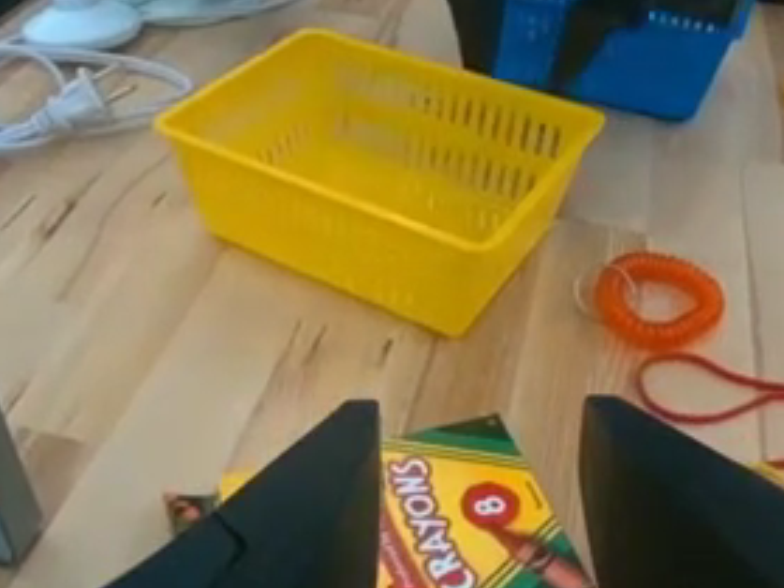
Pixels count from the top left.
Input: What would you say the width of the orange coil is? Reply in plain English.
Output: roughly 5.0 cm
Input: Between the orange coil at (642, 268) and the yellow bin at (380, 167), how far is it? Reply in plain English.
Output: Somewhere around 13.4 cm.
